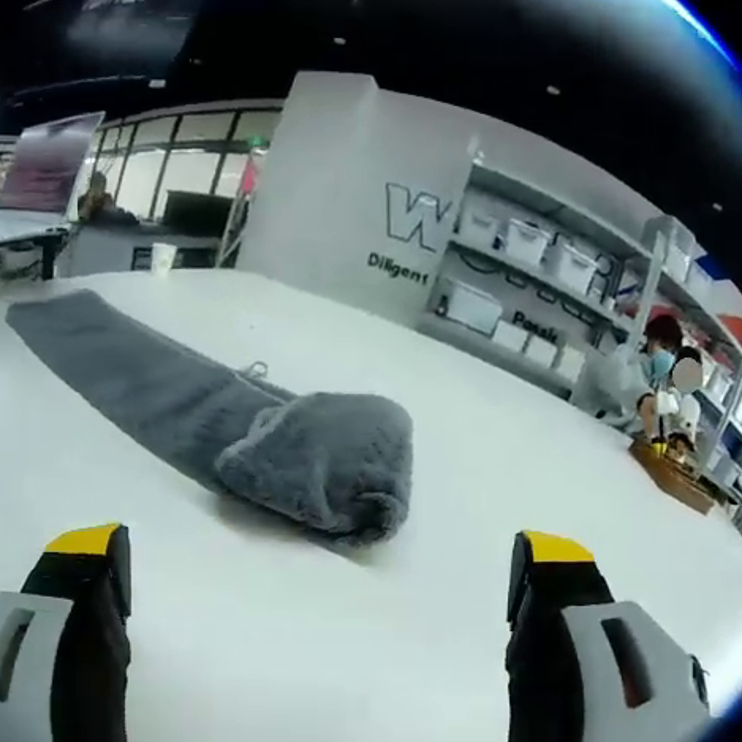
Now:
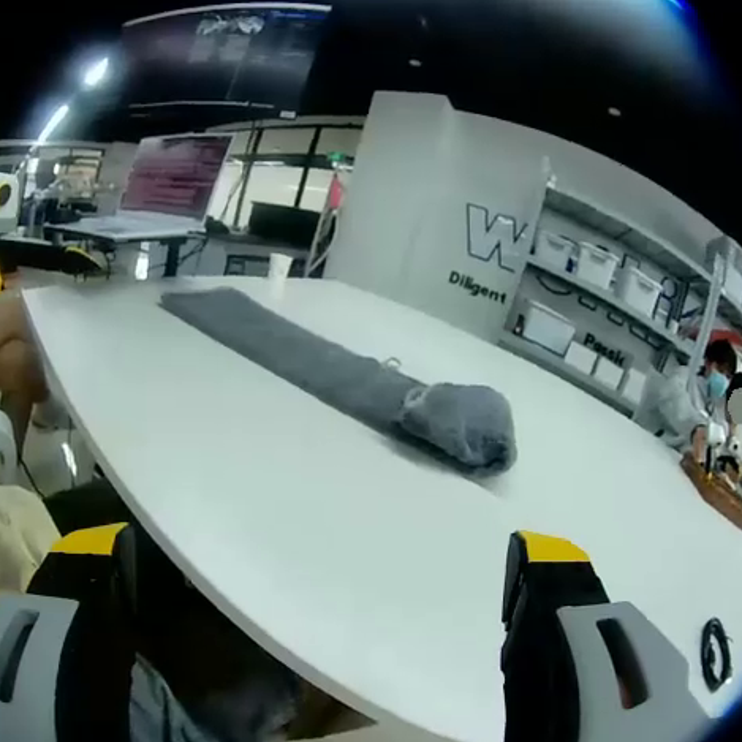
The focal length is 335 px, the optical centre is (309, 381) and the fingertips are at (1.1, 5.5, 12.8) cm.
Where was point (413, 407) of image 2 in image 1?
[237, 451]
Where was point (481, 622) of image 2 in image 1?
out of view
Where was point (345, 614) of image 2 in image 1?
out of view
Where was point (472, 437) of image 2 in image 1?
[336, 487]
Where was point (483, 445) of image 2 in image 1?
[353, 499]
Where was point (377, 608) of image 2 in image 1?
out of view
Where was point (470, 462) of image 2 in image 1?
[331, 529]
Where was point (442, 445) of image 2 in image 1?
[281, 508]
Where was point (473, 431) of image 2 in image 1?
[340, 476]
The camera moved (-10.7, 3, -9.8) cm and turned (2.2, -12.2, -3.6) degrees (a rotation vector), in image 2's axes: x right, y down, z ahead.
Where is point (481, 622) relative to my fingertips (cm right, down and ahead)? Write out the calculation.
Match in image 1: out of view, so can't triangulate
Depth by eye ≈ 15.0 cm
Right of the camera ≈ 11.0 cm
Down from the camera ≈ 15.3 cm
From the fingertips = (right, down, depth) - fingertips = (11.0, 15.3, 15.0) - (1.1, 5.5, 12.8) = (9.9, 9.8, 2.2) cm
Is that point where the fingertips would close? no
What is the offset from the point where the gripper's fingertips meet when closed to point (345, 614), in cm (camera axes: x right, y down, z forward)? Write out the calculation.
Match in image 1: out of view, so can't triangulate
Depth by eye ≈ 15.1 cm
Right of the camera ≈ 2.0 cm
Down from the camera ≈ 12.8 cm
From the fingertips = (right, down, depth) - fingertips = (2.0, 12.8, 15.1) - (1.1, 5.5, 12.8) = (0.9, 7.3, 2.3) cm
Is that point where the fingertips would close? no
